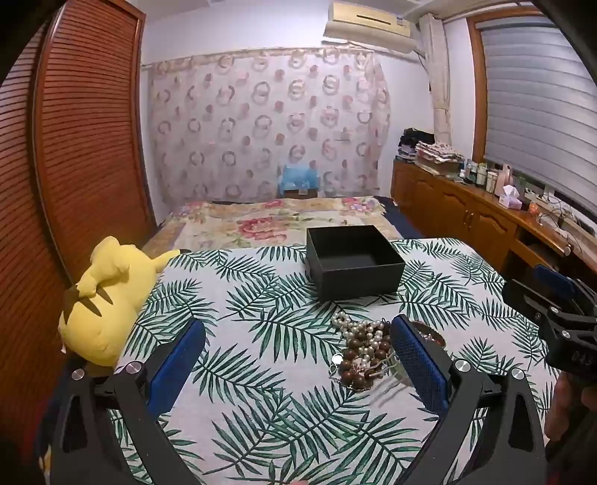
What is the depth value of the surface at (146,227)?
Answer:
about 44.7 inches
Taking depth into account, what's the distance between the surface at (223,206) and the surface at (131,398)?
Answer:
about 59.7 inches
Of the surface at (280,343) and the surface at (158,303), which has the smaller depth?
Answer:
the surface at (280,343)
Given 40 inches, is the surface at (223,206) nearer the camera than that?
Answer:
no
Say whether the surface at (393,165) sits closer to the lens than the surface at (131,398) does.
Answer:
no
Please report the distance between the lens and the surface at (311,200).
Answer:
about 60.2 inches
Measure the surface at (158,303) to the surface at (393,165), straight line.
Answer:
about 95.5 inches
